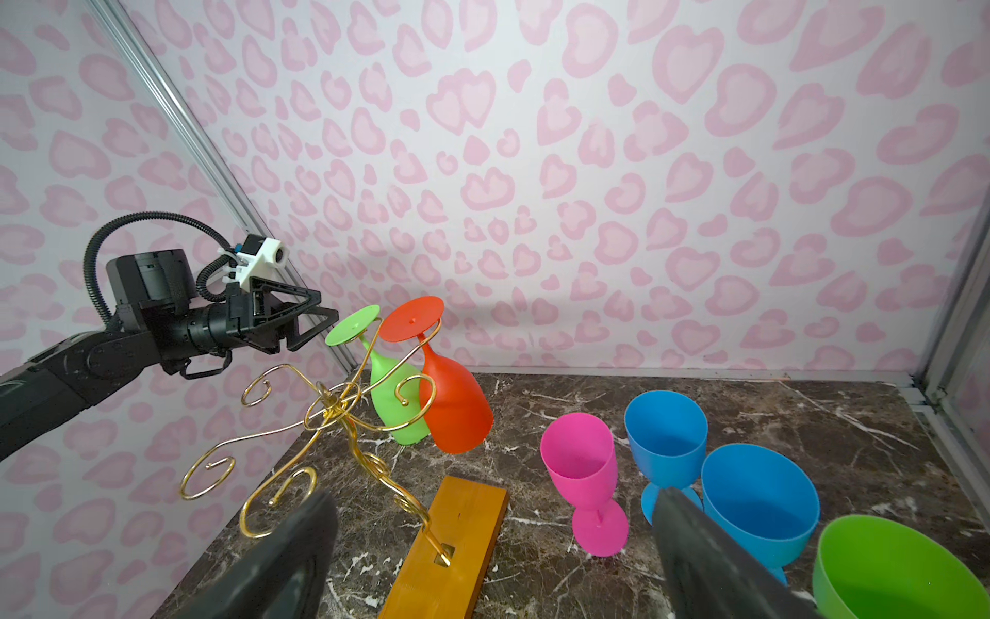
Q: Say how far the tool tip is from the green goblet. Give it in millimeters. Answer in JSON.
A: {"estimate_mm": 379}
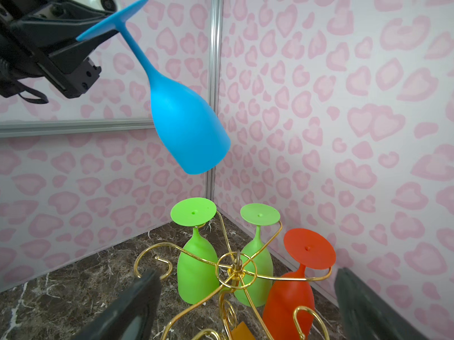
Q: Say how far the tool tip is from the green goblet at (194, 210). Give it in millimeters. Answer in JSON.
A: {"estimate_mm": 255}
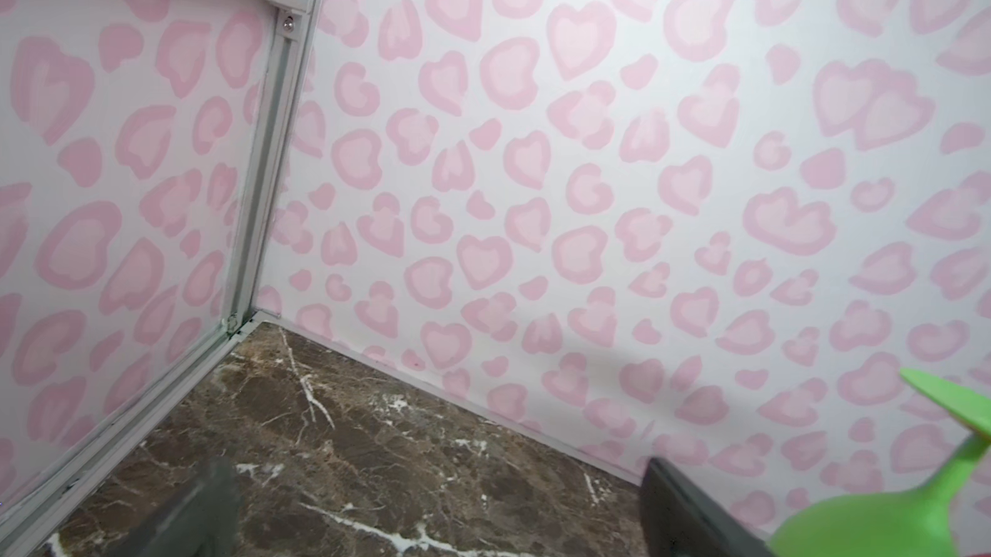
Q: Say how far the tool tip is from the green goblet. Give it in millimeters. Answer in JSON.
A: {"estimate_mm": 301}
